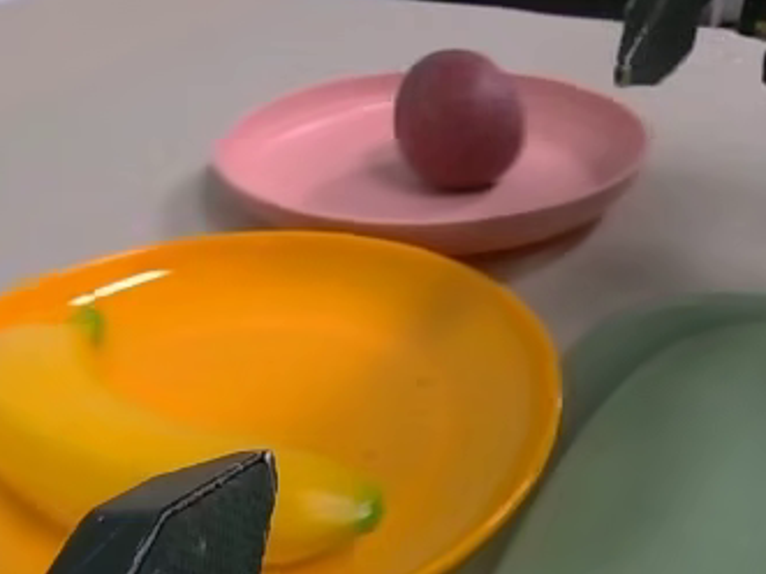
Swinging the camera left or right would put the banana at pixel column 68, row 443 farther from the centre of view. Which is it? right
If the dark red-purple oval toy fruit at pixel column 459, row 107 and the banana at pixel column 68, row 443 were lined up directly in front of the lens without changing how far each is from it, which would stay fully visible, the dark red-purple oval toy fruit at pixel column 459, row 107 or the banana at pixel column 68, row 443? the banana
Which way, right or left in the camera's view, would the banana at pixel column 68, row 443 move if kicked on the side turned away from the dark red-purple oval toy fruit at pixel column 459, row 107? right
